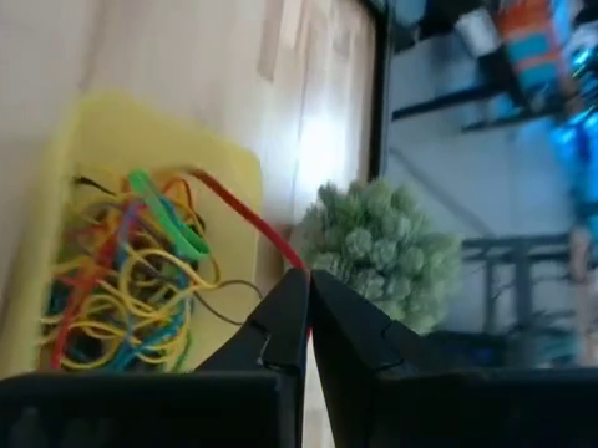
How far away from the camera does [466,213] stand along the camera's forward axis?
9.651ft

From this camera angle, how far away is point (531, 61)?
1.330 meters

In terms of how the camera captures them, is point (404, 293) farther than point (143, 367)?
Yes

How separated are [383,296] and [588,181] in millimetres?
3834

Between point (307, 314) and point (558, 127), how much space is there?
13.489 feet

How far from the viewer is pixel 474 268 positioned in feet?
9.957

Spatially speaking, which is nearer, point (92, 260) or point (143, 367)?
point (92, 260)

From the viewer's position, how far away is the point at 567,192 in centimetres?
337.3

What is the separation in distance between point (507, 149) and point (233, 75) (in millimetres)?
3435

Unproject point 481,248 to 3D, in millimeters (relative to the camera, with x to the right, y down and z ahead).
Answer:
(1343, 179, 3064)

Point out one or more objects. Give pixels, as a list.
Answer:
- red rubber band [283,250]

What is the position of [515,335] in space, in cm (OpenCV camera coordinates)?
(132.1, 68.3, 254.7)

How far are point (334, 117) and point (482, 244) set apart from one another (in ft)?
9.573

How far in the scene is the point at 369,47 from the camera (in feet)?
1.842

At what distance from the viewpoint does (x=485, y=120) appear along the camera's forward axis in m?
3.257

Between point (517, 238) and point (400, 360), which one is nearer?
point (400, 360)

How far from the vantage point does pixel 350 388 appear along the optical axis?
0.242ft

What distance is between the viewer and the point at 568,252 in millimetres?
2795
